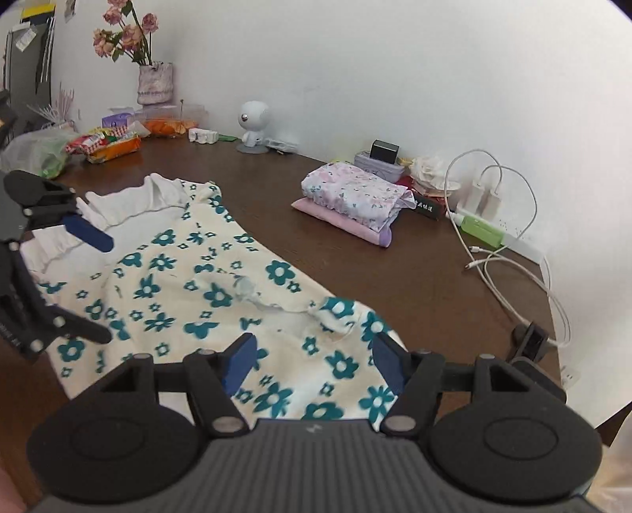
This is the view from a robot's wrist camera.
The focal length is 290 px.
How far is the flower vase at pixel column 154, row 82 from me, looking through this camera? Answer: Maybe 74 centimetres.
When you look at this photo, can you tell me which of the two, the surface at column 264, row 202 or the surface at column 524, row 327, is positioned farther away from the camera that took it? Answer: I think the surface at column 264, row 202.
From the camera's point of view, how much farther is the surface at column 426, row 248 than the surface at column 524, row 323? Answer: It's 11 centimetres farther away.
